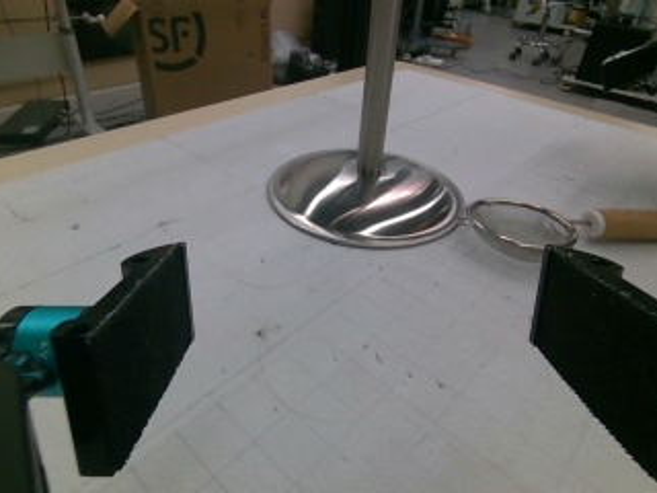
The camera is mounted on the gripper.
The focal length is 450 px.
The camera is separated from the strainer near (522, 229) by 32 centimeters.
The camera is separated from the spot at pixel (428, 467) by 17 centimeters.
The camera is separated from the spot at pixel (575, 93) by 284 centimeters.
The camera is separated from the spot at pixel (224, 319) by 23 centimeters.
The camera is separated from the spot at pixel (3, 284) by 23 centimeters.
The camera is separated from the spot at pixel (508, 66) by 326 centimeters.
